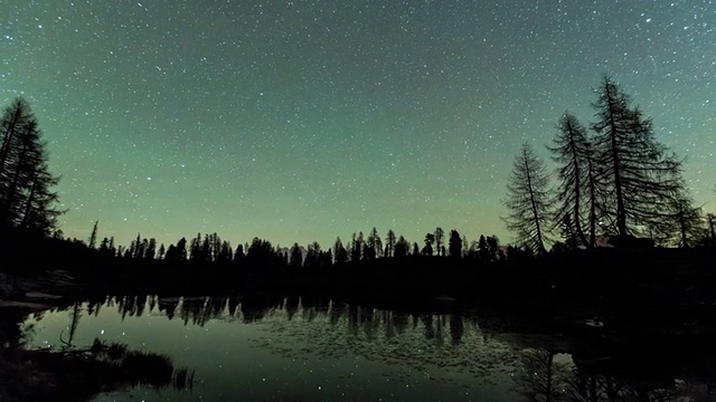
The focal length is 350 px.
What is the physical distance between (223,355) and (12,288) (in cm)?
2410

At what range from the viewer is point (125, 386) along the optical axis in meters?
11.5

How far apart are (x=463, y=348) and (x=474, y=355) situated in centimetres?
150

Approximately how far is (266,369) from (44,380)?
719cm

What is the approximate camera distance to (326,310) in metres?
35.9

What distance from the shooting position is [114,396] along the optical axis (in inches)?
412

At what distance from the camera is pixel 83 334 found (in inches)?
779

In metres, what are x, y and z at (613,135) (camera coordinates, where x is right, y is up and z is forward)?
(20.80, 5.33, 28.25)

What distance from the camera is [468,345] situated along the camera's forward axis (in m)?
18.8

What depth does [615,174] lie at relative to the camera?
1098 inches

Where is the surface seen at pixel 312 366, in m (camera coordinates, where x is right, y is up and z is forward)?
(-1.94, -7.10, 14.84)

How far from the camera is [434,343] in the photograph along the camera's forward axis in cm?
1953

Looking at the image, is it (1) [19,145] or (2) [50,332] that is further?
(1) [19,145]

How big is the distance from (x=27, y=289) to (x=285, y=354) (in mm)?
35067

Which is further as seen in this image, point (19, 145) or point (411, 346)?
point (19, 145)

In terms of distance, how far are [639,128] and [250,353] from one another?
32497 millimetres

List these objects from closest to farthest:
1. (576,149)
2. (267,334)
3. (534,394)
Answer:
(534,394)
(267,334)
(576,149)

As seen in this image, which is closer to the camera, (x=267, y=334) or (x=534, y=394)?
(x=534, y=394)

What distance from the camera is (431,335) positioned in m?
21.9

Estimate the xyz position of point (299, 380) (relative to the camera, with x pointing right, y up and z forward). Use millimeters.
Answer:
(-2201, -6729, 13008)

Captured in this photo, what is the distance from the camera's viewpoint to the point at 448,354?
16.9 metres

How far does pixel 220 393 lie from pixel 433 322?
19.3 meters

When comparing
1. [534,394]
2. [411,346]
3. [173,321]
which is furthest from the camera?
[173,321]
